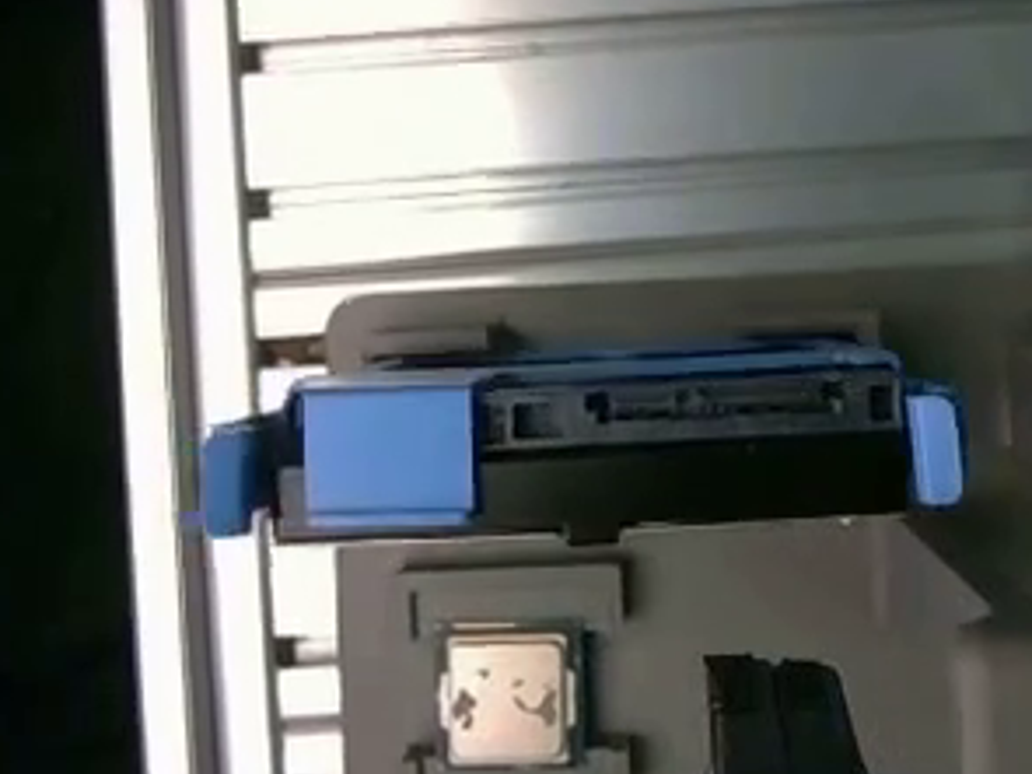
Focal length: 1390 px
the processor chip located at x=509, y=681, width
Use inches. Answer in JSON.
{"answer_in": 1.3}

What's the depth of the processor chip located at x=509, y=681 in this frame (inches)? Answer in JSON.
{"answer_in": 13.8}

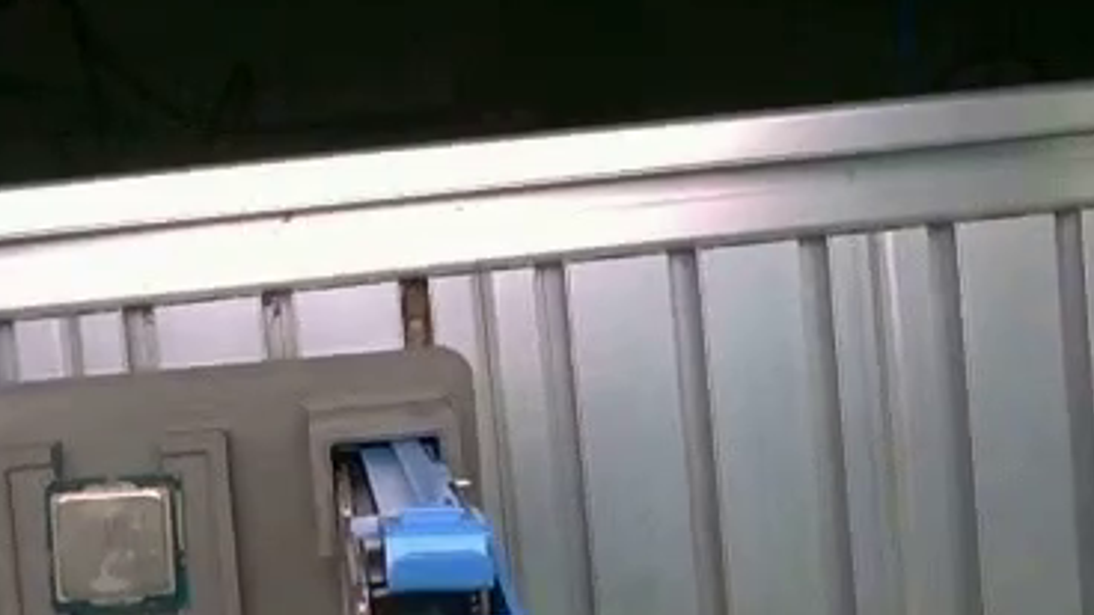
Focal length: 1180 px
What's the depth of the processor chip located at x=111, y=530 in this frame (inches)? Answer in JSON.
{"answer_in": 12.7}

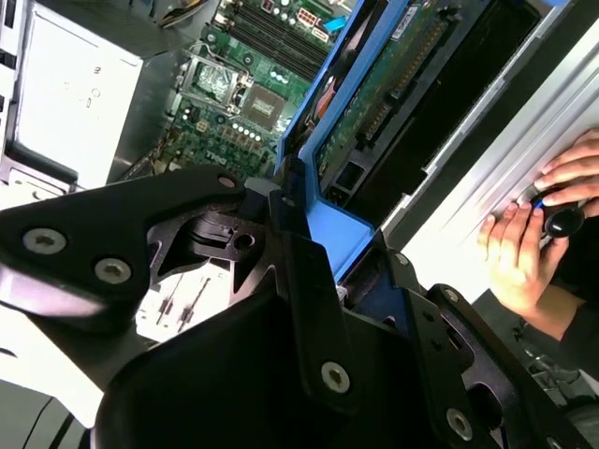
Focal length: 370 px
What's the depth of the processor chip located at x=263, y=107 in this frame (inches)? Answer in JSON.
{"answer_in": 16.7}

